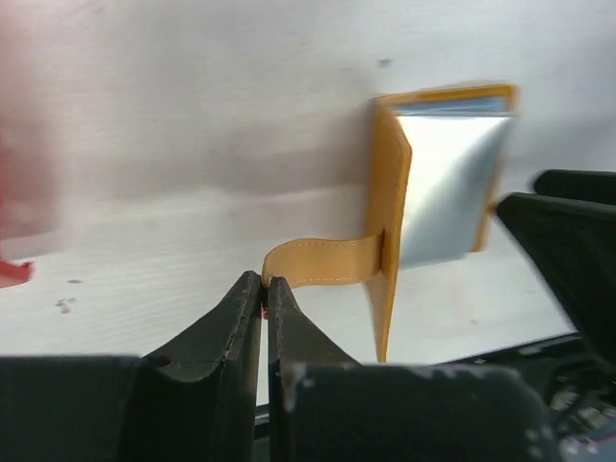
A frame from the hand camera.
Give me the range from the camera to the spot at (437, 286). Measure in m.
about 0.293 meters
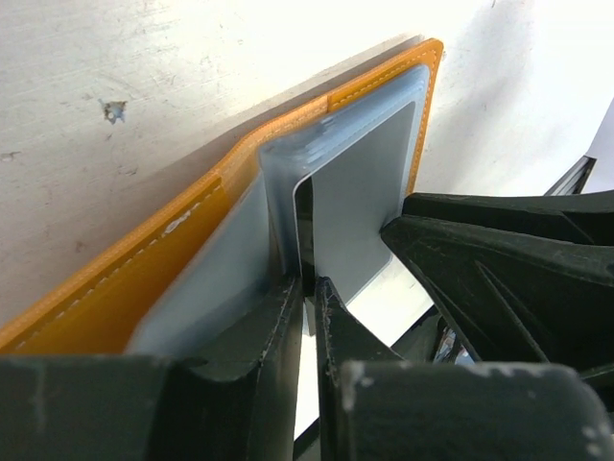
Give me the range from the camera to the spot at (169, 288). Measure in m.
about 0.110 meters
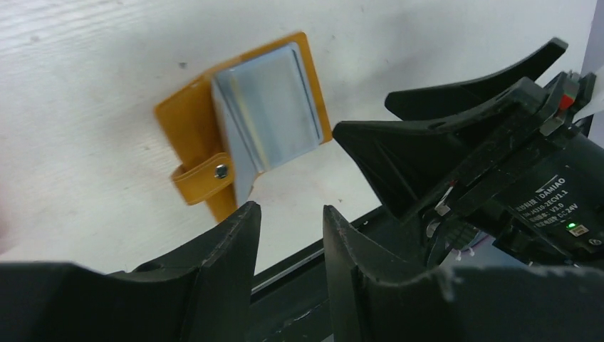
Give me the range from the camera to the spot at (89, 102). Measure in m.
about 0.211 meters
